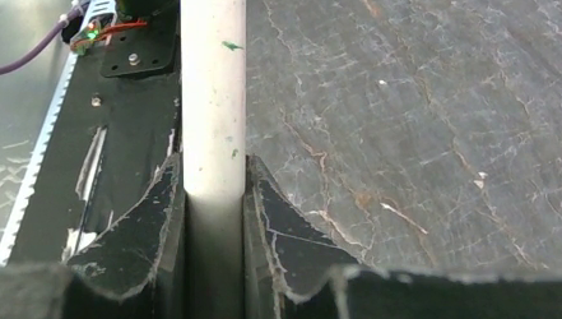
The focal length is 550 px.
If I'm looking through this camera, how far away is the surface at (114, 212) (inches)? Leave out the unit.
16.0
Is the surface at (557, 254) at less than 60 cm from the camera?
Yes.
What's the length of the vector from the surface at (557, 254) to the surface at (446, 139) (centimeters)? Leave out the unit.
9.8
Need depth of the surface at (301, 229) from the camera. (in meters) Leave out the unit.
0.095
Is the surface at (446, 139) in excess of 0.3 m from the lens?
Yes.
